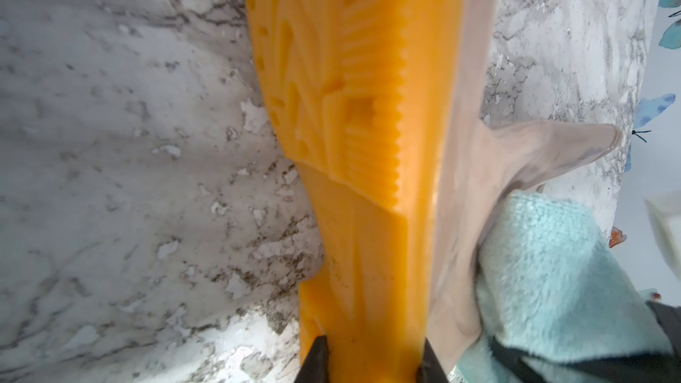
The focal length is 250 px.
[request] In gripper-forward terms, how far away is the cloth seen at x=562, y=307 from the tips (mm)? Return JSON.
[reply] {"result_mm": 43}
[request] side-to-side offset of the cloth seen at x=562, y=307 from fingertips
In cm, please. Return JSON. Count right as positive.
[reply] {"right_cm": 11.5}
